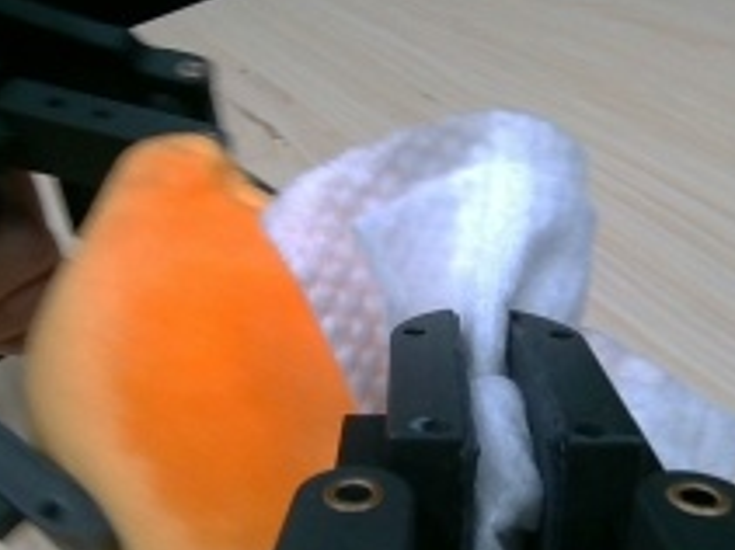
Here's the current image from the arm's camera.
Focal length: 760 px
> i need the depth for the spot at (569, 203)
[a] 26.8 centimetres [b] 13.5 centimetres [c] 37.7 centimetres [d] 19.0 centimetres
b
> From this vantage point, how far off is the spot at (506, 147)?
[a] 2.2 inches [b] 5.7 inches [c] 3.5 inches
b
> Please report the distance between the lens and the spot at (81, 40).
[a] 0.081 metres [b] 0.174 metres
b
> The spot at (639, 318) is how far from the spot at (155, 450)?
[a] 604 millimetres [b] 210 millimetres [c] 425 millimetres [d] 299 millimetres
b
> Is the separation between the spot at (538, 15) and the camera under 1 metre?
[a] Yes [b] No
a
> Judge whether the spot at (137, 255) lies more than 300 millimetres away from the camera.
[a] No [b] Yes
a
